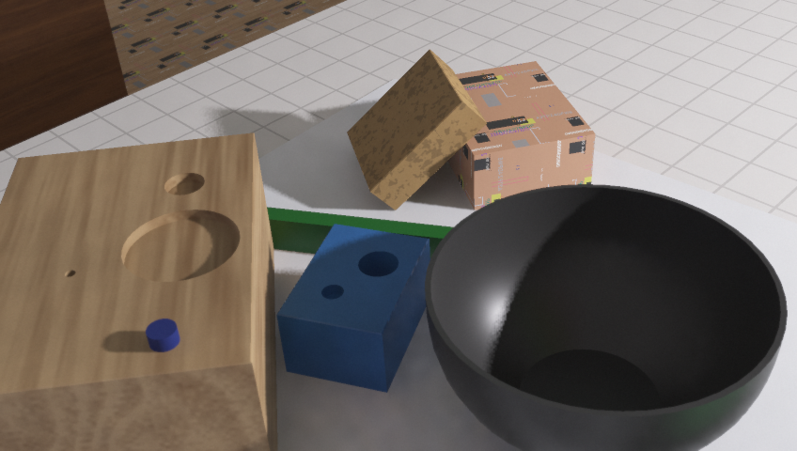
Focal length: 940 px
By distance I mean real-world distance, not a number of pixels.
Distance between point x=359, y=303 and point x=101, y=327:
111 millimetres
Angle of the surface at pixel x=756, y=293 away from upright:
6 deg
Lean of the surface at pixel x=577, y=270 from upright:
35 deg
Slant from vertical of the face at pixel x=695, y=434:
7 deg
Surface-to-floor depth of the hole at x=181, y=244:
5 millimetres
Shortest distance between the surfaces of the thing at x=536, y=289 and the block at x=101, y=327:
65 millimetres
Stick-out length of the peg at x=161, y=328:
6 millimetres
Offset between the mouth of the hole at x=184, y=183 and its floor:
5 millimetres
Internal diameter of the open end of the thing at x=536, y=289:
131 millimetres
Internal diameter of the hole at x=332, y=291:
10 millimetres
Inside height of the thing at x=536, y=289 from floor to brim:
64 millimetres
